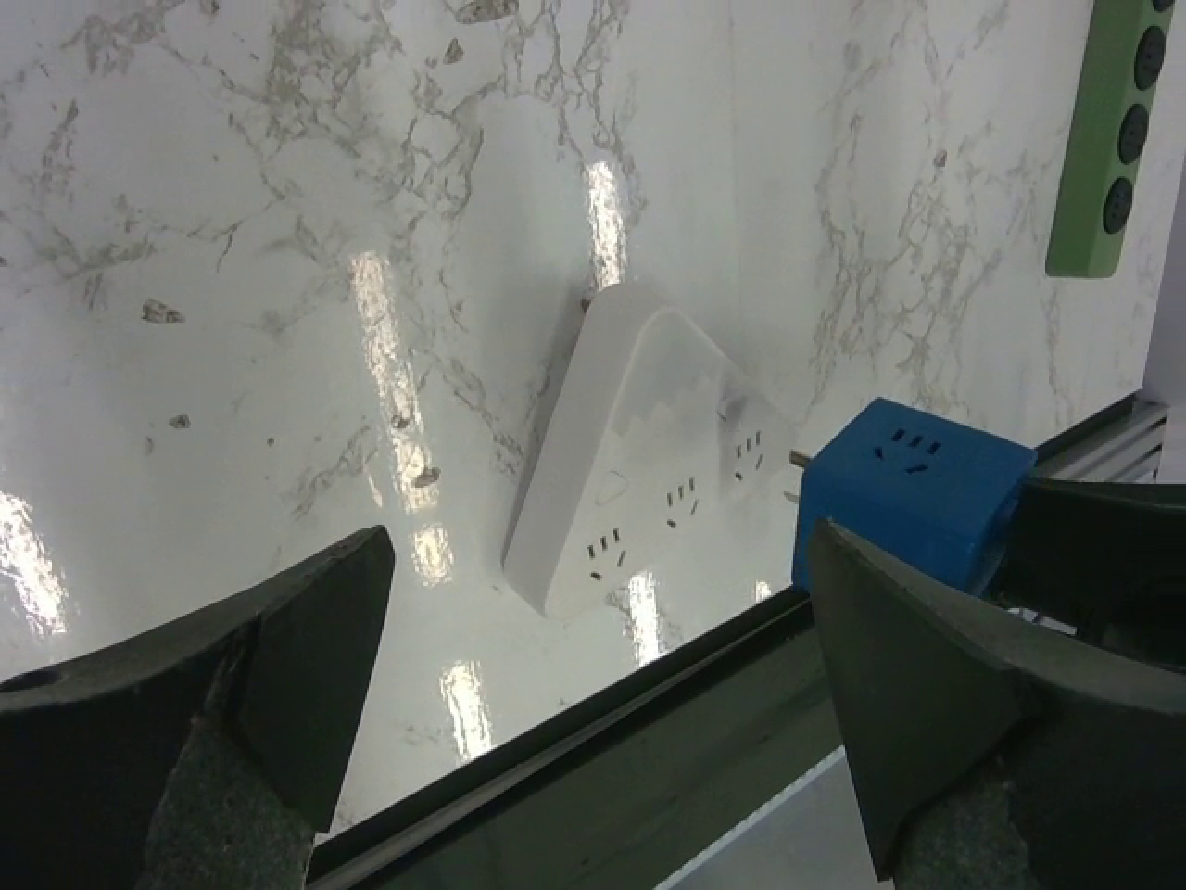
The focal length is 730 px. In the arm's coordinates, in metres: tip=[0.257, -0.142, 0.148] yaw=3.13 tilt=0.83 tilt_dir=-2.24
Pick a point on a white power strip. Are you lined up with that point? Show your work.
White power strip: at (660, 434)
Going straight down, the gripper lands at: (383, 418)
Error right in the picture ≈ 0.096 m
Error up in the picture ≈ -0.012 m
Picture right, in the arm's axes = (cos(yaw), sin(yaw)) = (cos(3.13), sin(3.13)) = (-1.000, 0.012)
Picture up, in the arm's axes = (-sin(yaw), cos(yaw)) = (-0.012, -1.000)
Move = error right × picture right + error up × picture up = 0.096 × (-1.000, 0.012) + (-0.012) × (-0.012, -1.000) = (-0.096, 0.013) m
Goal = tip + move = (0.257, -0.142) + (-0.096, 0.013) = (0.161, -0.129) m
Length of the move = √((-0.096)² + 0.013²) = 0.097 m
Lined up (within 0.02 m)? 0.097 ≥ 0.02, so no
